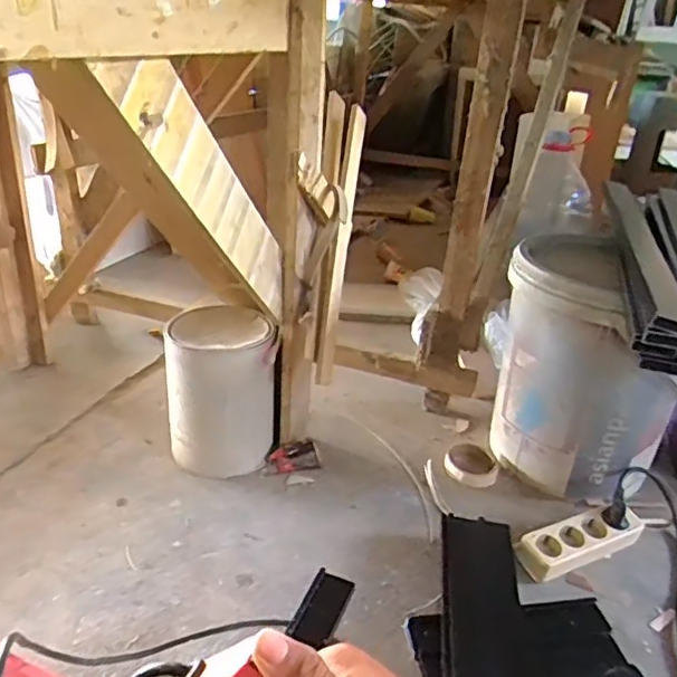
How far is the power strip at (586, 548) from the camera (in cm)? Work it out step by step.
Opposite edges: (520, 565), (643, 520)
Actual span ≈ 19.2 cm
Span in the image = sqrt((643 - 520)^2 + (565 - 520)^2) = 131 px
Focal length ≈ 630 px
Distance = focal length * actual span / span in the image = 630 * 19.2 / 131 = 92.3 cm
